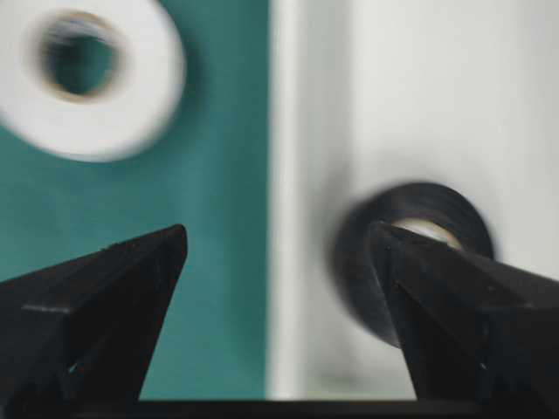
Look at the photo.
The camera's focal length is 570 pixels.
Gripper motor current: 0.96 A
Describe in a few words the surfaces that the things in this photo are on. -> A teal surface and a white surface
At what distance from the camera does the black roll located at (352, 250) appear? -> 23.7 centimeters
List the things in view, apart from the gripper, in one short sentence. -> There is a white ring-shaped roll and a black roll.
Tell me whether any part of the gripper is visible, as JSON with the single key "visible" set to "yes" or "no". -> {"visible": "yes"}
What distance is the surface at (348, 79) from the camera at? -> 25.6 centimeters
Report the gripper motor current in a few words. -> 0.96 A
